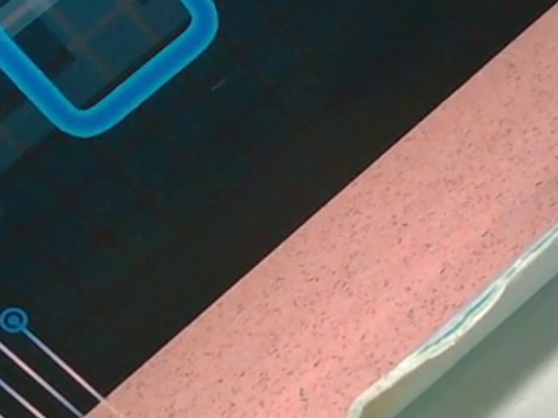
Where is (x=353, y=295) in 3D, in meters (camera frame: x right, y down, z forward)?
(0.043, 0.049, 0.408)

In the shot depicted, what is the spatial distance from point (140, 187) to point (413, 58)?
217mm

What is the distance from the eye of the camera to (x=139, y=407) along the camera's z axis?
1.584 feet

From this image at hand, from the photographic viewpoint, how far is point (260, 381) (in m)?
0.403

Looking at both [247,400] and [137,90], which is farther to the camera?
[137,90]

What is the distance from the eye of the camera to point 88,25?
48.1cm

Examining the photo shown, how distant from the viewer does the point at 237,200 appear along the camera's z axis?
525mm

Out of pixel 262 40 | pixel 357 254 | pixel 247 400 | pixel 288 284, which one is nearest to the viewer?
pixel 247 400

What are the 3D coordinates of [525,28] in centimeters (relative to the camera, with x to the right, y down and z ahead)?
(19.1, -14.0, 54.8)

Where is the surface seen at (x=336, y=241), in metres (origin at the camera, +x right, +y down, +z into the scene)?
(0.039, 0.021, 0.478)

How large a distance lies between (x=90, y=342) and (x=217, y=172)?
14.9 cm

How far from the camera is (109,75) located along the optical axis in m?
0.490

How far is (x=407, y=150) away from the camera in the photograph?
1.704 ft

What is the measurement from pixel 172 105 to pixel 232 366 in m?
0.182

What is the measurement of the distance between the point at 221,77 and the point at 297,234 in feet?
0.406

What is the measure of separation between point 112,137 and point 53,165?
0.139 ft

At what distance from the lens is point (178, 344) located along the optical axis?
0.523 m

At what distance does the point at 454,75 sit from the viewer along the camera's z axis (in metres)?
0.542

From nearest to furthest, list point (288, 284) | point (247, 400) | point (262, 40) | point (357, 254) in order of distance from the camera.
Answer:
point (247, 400) < point (357, 254) < point (288, 284) < point (262, 40)

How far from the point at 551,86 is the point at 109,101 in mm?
287

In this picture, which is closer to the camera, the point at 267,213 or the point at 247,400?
the point at 247,400

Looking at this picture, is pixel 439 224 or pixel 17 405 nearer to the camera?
pixel 439 224

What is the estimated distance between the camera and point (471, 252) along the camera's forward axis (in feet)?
1.192
